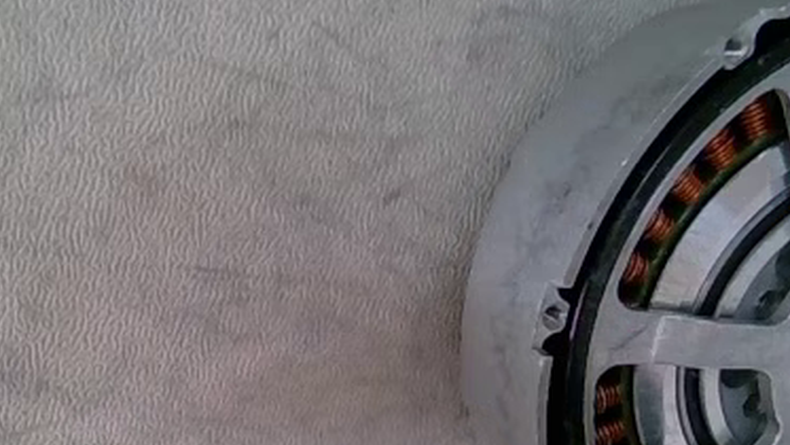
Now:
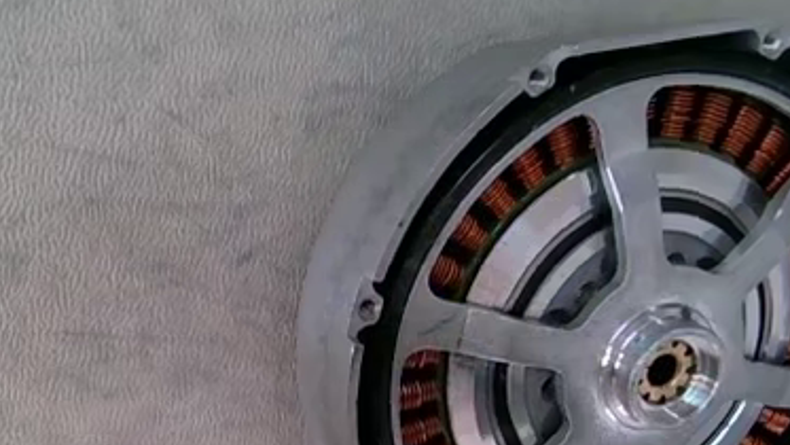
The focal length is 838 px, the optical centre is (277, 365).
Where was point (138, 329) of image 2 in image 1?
[275, 268]
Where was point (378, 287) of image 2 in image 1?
moved
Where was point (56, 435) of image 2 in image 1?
[179, 379]
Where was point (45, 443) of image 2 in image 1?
[168, 387]
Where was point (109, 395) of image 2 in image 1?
[238, 338]
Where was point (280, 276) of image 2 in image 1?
[429, 219]
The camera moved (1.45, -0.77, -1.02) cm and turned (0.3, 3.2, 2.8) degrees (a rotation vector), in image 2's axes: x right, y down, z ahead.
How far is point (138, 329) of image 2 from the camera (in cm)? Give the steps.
Match in image 1: (275, 268)
Lens distortion: small
Corrected for the turn = (275, 268) rotated by (-0.3, -3.2, -2.8) degrees = (224, 274)
Parallax in x = 224 - 138 = 86 px
Pixels from centre = 224 - 277 = -53 px
Depth = (focal length * move right - pixels from centre * move ahead) / parallax = (838 * 1.45 - (-53) * (-1.02)) / 86 = (1215.1 - 54.06) / 86 = 1161.04 / 86 = 13.5 cm
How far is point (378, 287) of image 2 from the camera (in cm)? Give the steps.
Match in image 1: it moved, so can't triangulate
Estimated depth: about 11.7 cm
